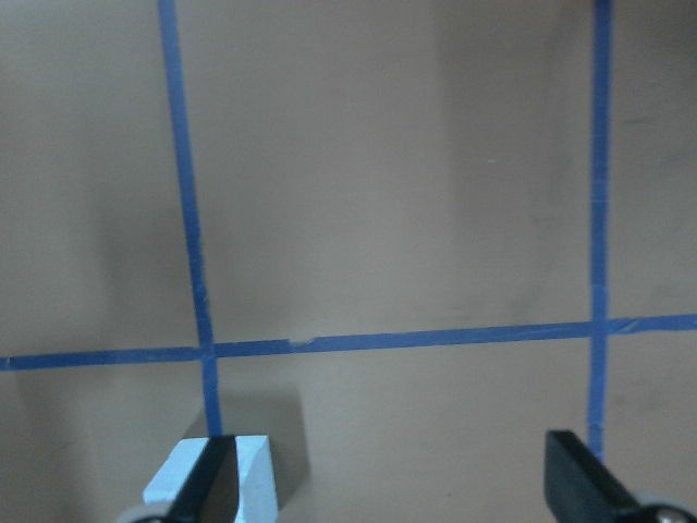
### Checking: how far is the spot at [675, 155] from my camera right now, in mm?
287 mm.

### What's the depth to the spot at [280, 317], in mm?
Maybe 325 mm.

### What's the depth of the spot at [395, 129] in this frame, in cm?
Estimated at 29.8 cm.

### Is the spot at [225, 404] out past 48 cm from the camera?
no

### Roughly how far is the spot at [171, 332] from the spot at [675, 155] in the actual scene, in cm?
Somewhere around 32.5 cm.

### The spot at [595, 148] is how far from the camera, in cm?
I'd estimate 29.0 cm.

